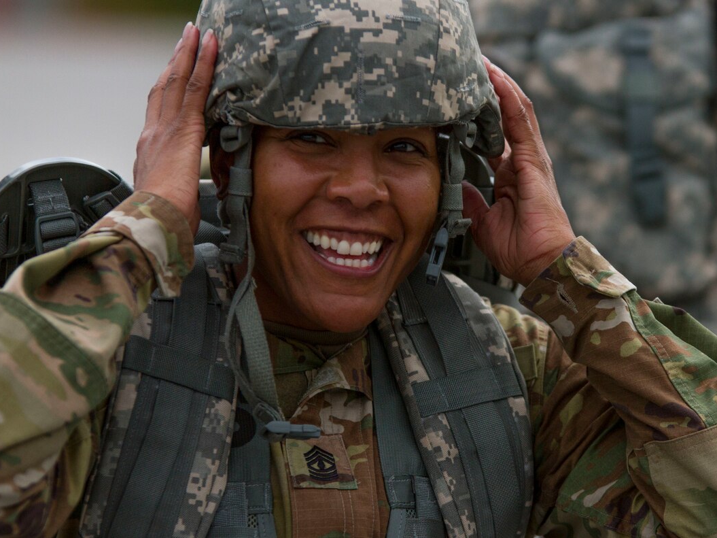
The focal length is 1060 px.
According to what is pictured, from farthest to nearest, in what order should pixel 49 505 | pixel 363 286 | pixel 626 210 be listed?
pixel 626 210
pixel 363 286
pixel 49 505

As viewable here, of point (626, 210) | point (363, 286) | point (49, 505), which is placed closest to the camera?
point (49, 505)

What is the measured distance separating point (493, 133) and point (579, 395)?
0.72 metres

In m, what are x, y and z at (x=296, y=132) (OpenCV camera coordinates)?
(-0.15, -0.32, 2.51)

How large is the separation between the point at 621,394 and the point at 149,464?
3.73 ft

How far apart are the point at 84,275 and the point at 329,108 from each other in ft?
2.17

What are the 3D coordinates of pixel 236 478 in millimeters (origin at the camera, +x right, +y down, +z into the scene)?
(-282, 486, 2466)

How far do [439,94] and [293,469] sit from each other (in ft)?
3.12

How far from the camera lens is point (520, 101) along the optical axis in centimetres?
286

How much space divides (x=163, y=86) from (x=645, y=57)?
12.7 ft

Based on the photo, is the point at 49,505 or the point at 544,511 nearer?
the point at 49,505

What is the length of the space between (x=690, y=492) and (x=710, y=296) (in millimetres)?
3550

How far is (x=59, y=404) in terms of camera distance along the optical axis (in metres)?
2.08

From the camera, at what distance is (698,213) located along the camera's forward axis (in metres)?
5.81

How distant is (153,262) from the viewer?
2314mm

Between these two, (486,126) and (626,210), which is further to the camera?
(626,210)

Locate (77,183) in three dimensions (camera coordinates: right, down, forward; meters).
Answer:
(-0.71, -0.21, 2.69)

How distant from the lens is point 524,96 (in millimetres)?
2924

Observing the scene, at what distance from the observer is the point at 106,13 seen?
37.7ft

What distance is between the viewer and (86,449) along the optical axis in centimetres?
225

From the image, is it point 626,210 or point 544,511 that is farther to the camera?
point 626,210

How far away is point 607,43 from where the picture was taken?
19.2ft

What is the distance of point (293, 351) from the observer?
8.95ft
